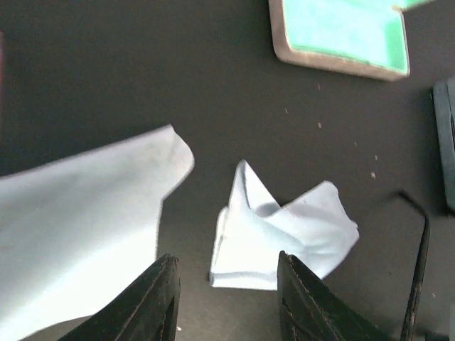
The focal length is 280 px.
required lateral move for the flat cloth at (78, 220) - Left
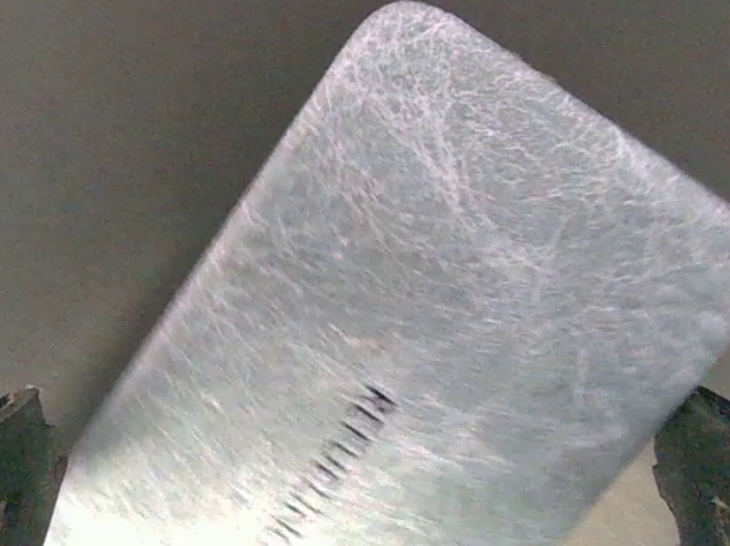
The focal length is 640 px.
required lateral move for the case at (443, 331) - Right
